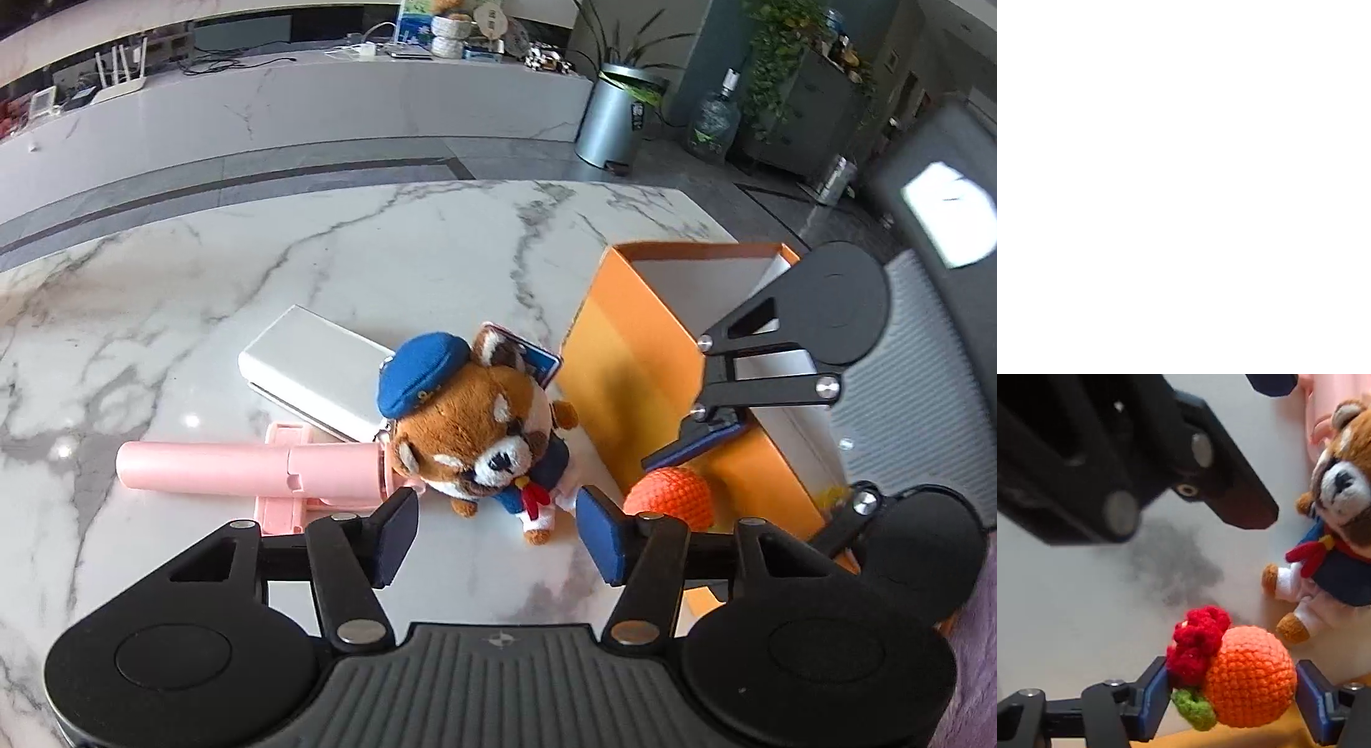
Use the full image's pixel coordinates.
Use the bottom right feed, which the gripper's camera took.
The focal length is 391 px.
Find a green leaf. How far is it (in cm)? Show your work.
Location: (1196, 709)
Opposite edges: (1178, 689), (1211, 729)
Span in pixels = √((1211 − 1178)² + (729 − 689)²) = 52 px
Physical span ≈ 1.8 cm
Distance from the camera = focal length × physical span ÷ span in pixels = 391 × 1.8 ÷ 52 = 13.5 cm
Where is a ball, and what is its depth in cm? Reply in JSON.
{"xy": [1253, 675], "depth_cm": 12.3}
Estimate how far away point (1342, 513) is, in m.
0.165
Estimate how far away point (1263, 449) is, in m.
0.236
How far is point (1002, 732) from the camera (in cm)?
7.0
